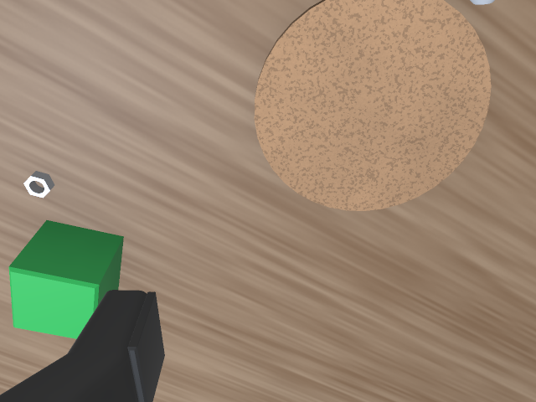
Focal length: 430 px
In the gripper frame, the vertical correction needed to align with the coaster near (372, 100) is 0.027 meters up.
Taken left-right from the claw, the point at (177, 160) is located 0.066 meters to the left.
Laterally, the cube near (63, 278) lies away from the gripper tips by 0.109 meters to the left.
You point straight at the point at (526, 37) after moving 0.066 meters to the right and 0.050 meters up.
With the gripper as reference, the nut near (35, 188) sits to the left.
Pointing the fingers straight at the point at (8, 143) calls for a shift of 0.136 meters to the left and 0.007 meters up.
